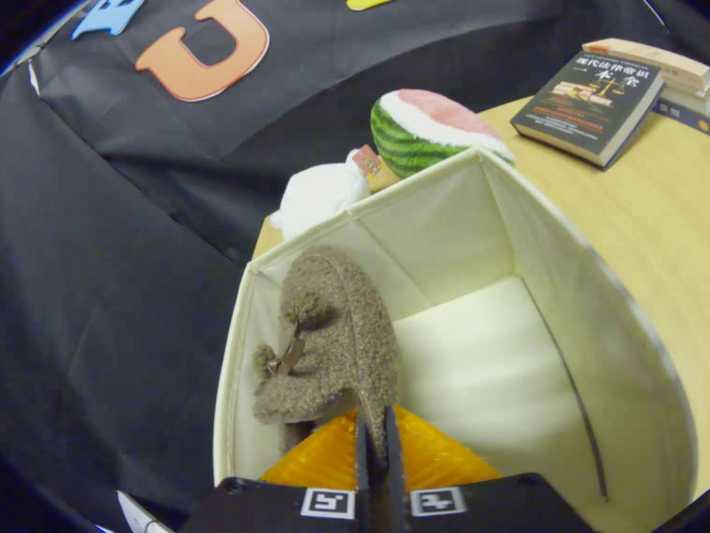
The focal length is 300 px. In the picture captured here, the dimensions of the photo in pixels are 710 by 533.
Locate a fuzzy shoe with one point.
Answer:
(329, 334)

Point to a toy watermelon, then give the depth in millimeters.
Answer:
[428, 130], 315 millimeters

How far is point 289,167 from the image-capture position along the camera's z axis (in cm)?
70.8

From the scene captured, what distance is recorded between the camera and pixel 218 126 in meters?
0.610

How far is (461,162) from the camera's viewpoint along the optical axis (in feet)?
0.587

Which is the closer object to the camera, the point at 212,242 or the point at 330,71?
the point at 330,71

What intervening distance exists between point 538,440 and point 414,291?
189 mm

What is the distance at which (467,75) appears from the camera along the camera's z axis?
51.8cm

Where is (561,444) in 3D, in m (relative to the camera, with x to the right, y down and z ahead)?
(0.150, 0.154, 0.147)

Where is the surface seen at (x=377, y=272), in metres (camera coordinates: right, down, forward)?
(0.019, 0.005, 0.255)

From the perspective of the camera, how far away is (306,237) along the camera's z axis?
22.2cm

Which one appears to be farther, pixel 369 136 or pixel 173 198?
pixel 173 198

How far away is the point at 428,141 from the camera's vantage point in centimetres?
32.0

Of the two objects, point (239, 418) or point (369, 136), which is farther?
point (369, 136)

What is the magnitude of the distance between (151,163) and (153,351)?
574 millimetres

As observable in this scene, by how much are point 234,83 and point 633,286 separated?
81.6cm

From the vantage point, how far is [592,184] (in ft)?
0.933

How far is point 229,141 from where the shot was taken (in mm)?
643

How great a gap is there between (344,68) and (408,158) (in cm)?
38.6

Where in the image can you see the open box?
[602,324]

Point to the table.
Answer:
(677, 241)
